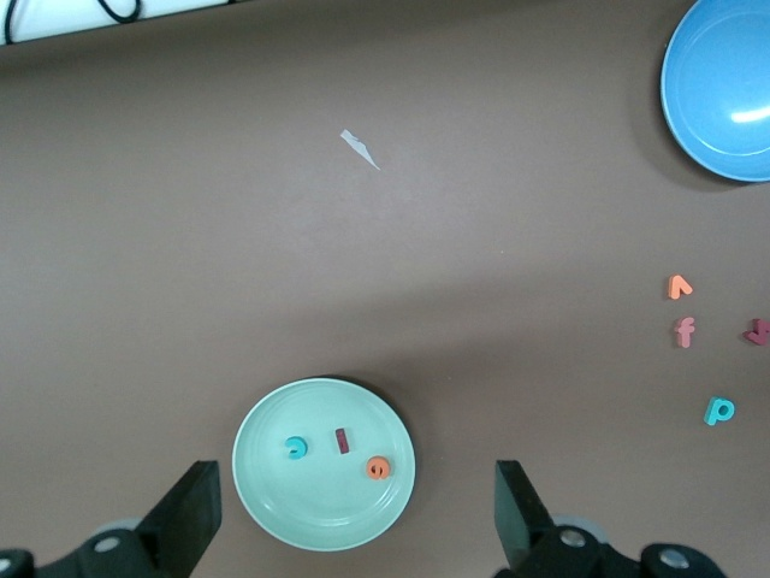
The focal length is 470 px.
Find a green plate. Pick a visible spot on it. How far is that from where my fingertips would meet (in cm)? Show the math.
Where the fingertips would meet: at (359, 470), depth: about 16.4 cm
Green plate: at (319, 500), depth: about 52.3 cm
Forward = object depth - fingertip depth = 52.3 - 16.4 = 35.9 cm
Right of the fingertips: about -6.8 cm
Down from the fingertips: about 16.9 cm
Total distance = sqrt(forward^2 + right^2 + down^2) = sqrt(35.9^2 + (-6.8)^2 + 16.9^2) = 40.3 cm
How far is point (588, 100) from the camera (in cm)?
47.7
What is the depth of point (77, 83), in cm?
48.0
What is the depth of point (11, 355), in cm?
51.6
